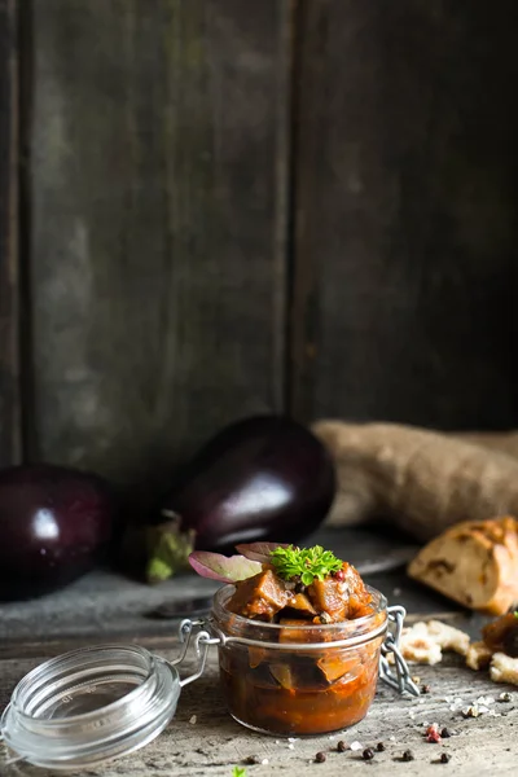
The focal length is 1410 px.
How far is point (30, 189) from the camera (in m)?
1.05
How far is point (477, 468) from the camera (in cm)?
101.3
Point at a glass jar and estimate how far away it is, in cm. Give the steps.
Location: (298, 670)
Edge pixels: (219, 668), (378, 670)
Apparent span = √((378 - 219)² + (670 - 668)²) = 159 px
True span ≈ 8.0 cm
Depth = focal length × true span / apparent span = 1410 × 8.0 / 159 = 70.9 cm
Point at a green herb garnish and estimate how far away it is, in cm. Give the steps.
Location: (304, 563)
Edge pixels: (270, 561), (341, 565)
Apparent span = √((341 - 270)² + (565 - 561)²) = 71 px
True span ≈ 3.7 cm
Depth = focal length × true span / apparent span = 1410 × 3.7 / 71 = 73.5 cm
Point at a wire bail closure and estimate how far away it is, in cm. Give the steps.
Location: (385, 667)
Edge pixels: (180, 641), (400, 654)
Apparent span = √((400 - 180)² + (654 - 641)²) = 220 px
True span ≈ 12.1 cm
Depth = focal length × true span / apparent span = 1410 × 12.1 / 220 = 77.5 cm
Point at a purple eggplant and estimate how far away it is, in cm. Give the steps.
Location: (244, 492)
Edge pixels: (150, 547), (323, 447)
Apparent span = √((323 - 150)² + (547 - 447)²) = 200 px
True span ≈ 13.7 cm
Depth = focal length × true span / apparent span = 1410 × 13.7 / 200 = 96.6 cm
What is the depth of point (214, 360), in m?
1.10
